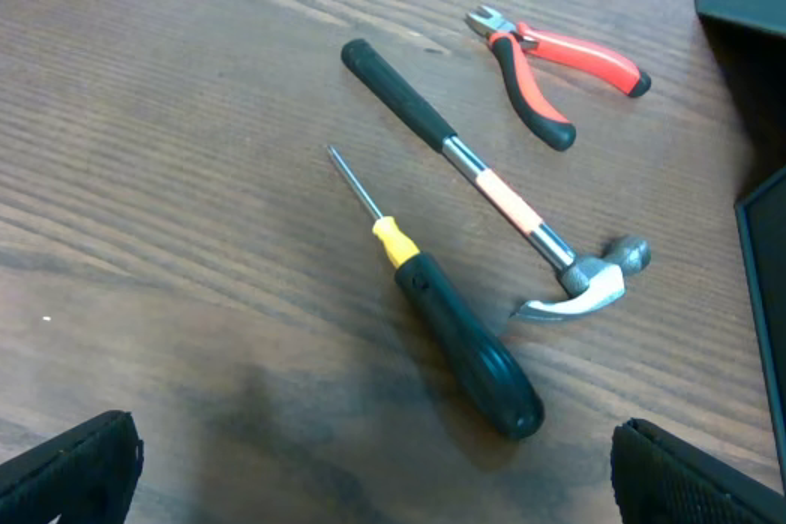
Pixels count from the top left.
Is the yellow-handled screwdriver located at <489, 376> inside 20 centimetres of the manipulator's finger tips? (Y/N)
Y
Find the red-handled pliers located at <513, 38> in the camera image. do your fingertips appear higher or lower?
In the camera image, the fingertips appear lower than the red-handled pliers located at <513, 38>.
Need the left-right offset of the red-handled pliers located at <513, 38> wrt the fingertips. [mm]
Estimate: 75 millimetres right.
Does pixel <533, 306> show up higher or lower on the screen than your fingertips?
In the 2D image, pixel <533, 306> appears higher than the fingertips.
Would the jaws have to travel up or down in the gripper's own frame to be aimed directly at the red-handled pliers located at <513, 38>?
In the gripper's own frame, pointing straight at the red-handled pliers located at <513, 38> requires the gripper to move up.
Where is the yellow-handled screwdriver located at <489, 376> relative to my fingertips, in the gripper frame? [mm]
You'd move 39 millimetres right, 35 millimetres down and 65 millimetres forward.
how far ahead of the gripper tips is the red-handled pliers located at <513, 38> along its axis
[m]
0.229 metres ahead.
